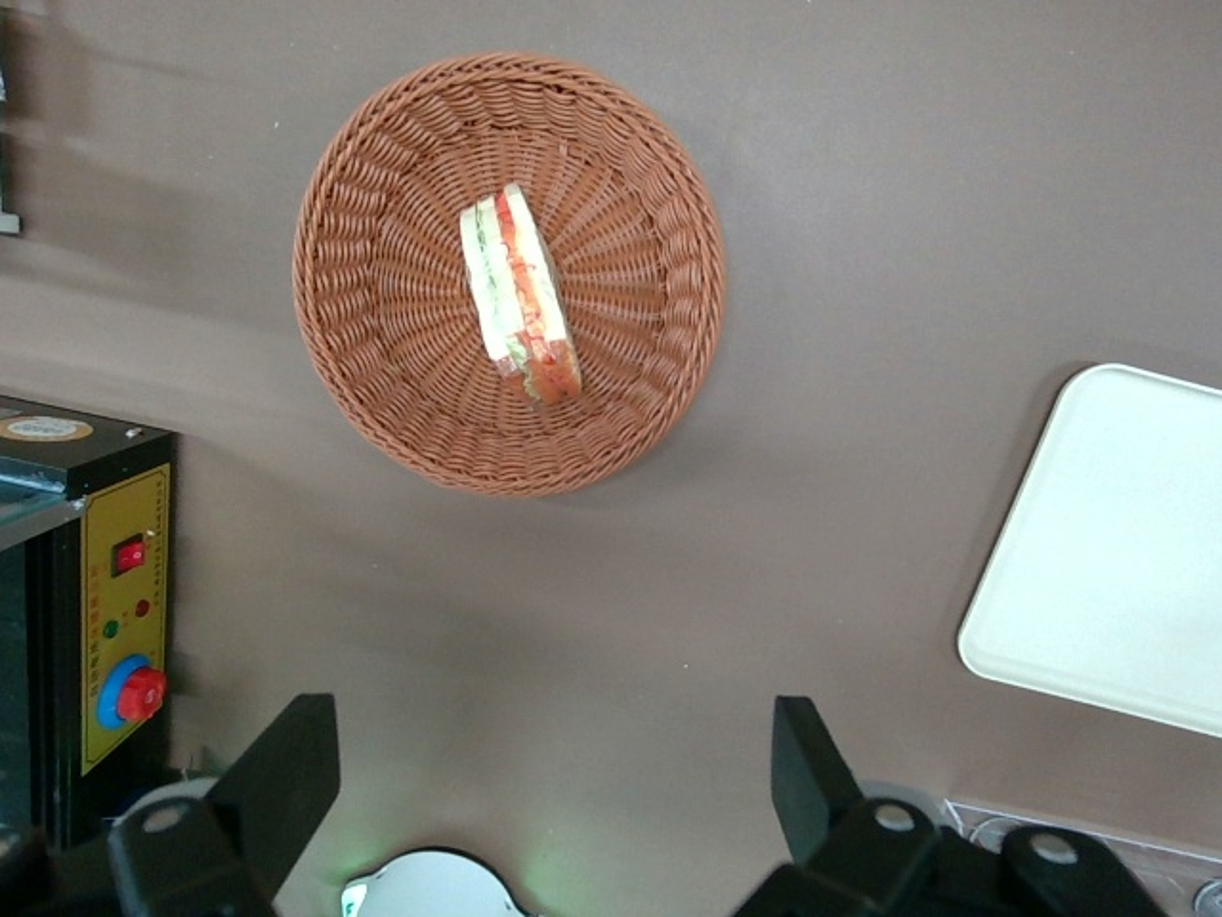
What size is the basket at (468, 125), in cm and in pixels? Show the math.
True size ≈ 28.7 cm
Opposite edges: (508, 54), (508, 493)
Apparent size = 493 - 54 = 439 px
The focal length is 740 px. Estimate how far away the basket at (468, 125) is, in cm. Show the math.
Depth = focal length * true size / apparent size = 740 * 28.7 / 439 = 48.4 cm
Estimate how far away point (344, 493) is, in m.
0.603
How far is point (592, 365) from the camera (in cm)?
55.1
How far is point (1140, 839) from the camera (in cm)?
64.4
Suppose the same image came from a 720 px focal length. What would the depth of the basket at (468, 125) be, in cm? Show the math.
Depth = focal length * true size / apparent size = 720 * 28.7 / 439 = 47.1 cm
